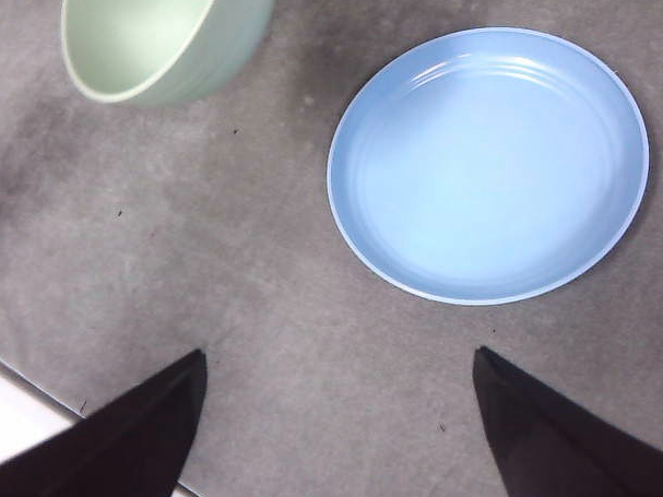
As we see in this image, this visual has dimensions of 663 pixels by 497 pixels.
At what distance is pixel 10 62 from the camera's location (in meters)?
0.550

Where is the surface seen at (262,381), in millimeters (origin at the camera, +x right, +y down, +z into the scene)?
(-47, 92, 341)

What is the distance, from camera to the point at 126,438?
8.6 cm

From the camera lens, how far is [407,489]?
0.292 m

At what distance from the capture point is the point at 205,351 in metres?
0.362

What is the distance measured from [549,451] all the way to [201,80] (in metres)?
0.228

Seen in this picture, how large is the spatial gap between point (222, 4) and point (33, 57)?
1.397 ft

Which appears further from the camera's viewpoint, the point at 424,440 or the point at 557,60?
the point at 557,60

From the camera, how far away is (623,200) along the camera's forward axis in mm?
289

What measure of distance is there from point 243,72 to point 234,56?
198 millimetres

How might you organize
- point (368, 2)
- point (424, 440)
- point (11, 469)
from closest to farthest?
point (11, 469) → point (424, 440) → point (368, 2)

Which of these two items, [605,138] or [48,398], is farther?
[48,398]

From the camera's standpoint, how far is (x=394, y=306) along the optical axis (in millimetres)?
331

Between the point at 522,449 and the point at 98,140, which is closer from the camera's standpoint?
the point at 522,449

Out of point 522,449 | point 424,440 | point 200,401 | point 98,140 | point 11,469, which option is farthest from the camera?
point 98,140

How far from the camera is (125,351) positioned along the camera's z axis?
38.3cm

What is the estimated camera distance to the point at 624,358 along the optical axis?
0.919ft

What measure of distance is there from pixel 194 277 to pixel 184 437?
287 millimetres

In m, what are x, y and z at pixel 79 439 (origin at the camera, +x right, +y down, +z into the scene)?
(-0.041, 0.031, 0.082)

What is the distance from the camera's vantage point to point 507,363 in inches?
4.36

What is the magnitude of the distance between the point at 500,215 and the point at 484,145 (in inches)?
2.13

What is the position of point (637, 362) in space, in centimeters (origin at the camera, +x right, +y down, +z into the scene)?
(17.3, 6.4, 27.7)

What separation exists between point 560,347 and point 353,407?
13.2 centimetres
